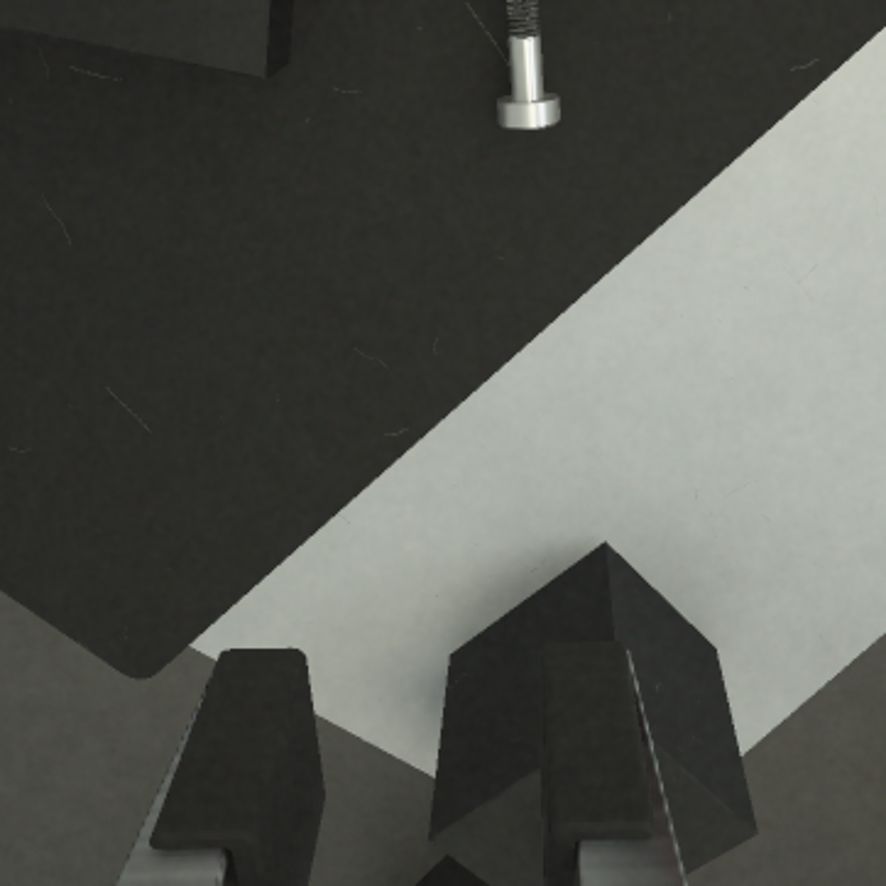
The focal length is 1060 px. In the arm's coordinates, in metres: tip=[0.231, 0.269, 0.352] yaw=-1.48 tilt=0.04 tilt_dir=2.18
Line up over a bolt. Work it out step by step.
Bolt: at (527, 74)
Going straight down, the gripper lands at: (503, 164)
Offset right in the picture ≈ 0.009 m
Offset up in the picture ≈ 0.029 m
Picture right, in the arm's axes = (cos(yaw), sin(yaw)) = (cos(-1.48), sin(-1.48)) = (0.091, -0.996)
Picture up, in the arm's axes = (-sin(yaw), cos(yaw)) = (0.996, 0.091)
Move = offset right × picture right + offset up × picture up = 0.009 × (0.091, -0.996) + 0.029 × (0.996, 0.091) = (0.030, -0.006) m
New position = tip + move = (0.231, 0.269) + (0.030, -0.006) = (0.261, 0.263) m
Distance to move = √(0.030² + (-0.006)²) = 0.031 m
Already lined up (within 0.02 m)? 0.031 ≥ 0.02, so no
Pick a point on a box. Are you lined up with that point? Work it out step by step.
Box: at (505, 728)
Going straight down, the gripper lands at: (503, 164)
Offset right in the picture ≈ -0.001 m
Offset up in the picture ≈ -0.179 m
Picture right, in the arm's axes = (cos(yaw), sin(yaw)) = (cos(-1.48), sin(-1.48)) = (0.091, -0.996)
Picture up, in the arm's axes = (-sin(yaw), cos(yaw)) = (0.996, 0.091)
Move = offset right × picture right + offset up × picture up = -0.001 × (0.091, -0.996) + (-0.179) × (0.996, 0.091) = (-0.178, -0.015) m
New position = tip + move = (0.231, 0.269) + (-0.178, -0.015) = (0.053, 0.254) m
Distance to move = √((-0.178)² + (-0.015)²) = 0.179 m
Lined up (within 0.02 m)? 0.179 ≥ 0.02, so no
